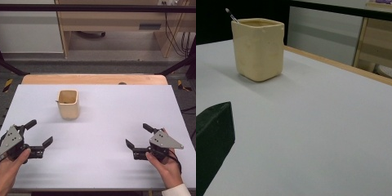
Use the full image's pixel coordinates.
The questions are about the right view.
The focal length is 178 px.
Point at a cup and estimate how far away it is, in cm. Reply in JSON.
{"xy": [258, 47], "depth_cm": 32.1}
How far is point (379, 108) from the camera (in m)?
0.307
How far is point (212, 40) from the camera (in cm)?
104.8
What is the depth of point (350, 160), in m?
0.207
